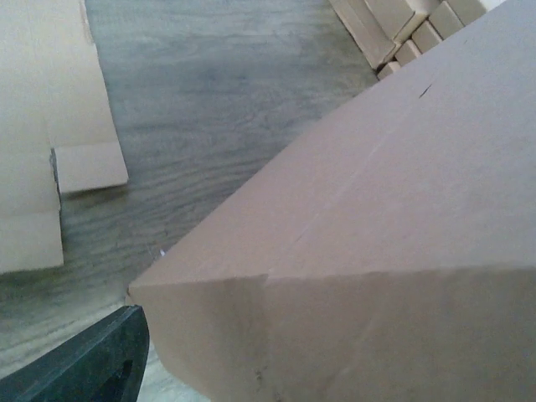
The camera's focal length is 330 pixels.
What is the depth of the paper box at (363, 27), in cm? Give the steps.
Physical size ≈ 4.6 cm
Edges: (352, 35), (375, 20)
Size in pixels = √((375 − 352)² + (35 − 20)²) = 27 px
Depth = focal length × physical size / size in pixels = 330 × 4.6 / 27 = 56.2 cm
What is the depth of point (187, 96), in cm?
39.1
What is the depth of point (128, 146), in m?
0.337
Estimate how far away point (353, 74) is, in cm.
54.0
